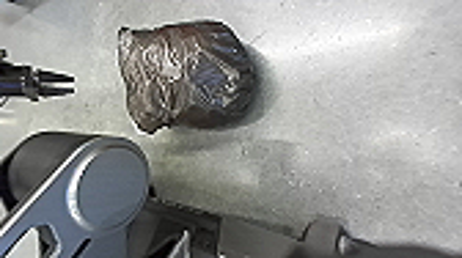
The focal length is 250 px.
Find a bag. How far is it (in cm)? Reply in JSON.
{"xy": [188, 78], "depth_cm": 52.6}
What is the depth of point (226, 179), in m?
0.665
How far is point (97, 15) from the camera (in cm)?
107.2
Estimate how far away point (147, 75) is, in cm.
56.0
